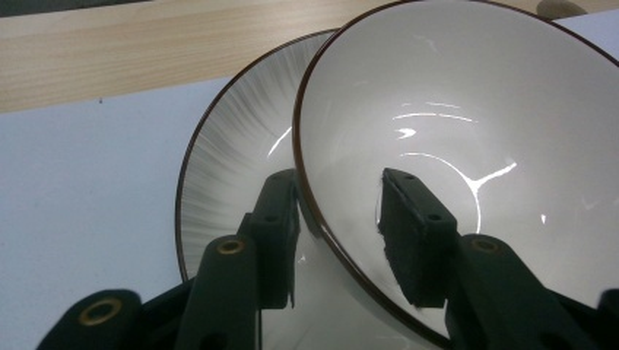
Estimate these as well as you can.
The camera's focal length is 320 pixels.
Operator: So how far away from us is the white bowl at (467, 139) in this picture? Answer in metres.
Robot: 0.133 m.
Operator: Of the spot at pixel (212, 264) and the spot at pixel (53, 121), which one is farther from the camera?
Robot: The spot at pixel (53, 121).
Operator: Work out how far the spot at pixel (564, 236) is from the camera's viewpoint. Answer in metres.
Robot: 0.109 m.
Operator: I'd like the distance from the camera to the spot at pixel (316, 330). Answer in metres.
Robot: 0.121 m.
